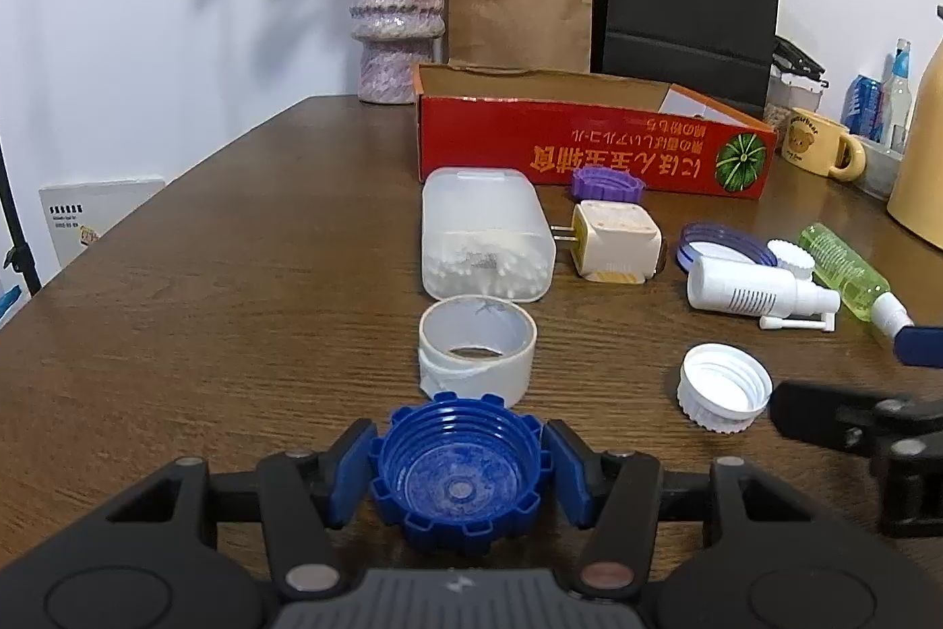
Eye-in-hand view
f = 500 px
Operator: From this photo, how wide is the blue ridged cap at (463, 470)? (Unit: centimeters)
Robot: Best guess: 5 centimeters.
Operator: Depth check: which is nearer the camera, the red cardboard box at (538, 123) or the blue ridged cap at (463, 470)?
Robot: The blue ridged cap is nearer.
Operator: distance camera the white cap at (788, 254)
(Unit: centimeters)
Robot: Roughly 29 centimeters from the viewpoint.
